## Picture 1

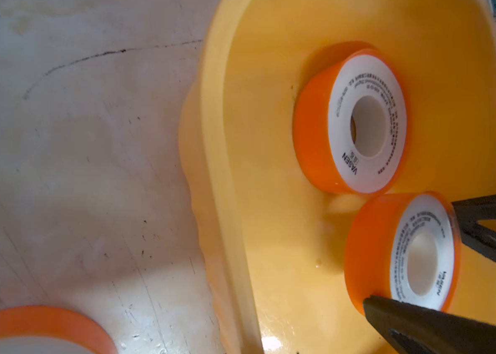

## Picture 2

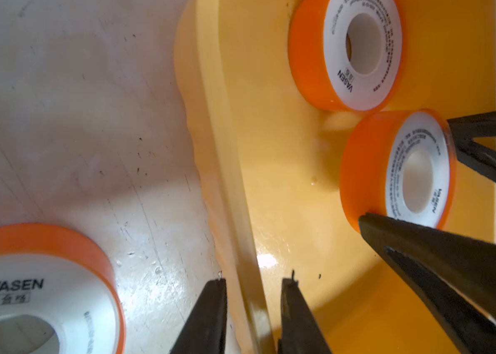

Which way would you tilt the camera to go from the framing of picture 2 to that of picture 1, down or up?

up

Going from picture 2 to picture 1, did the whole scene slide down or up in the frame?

down

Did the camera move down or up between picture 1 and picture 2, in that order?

down

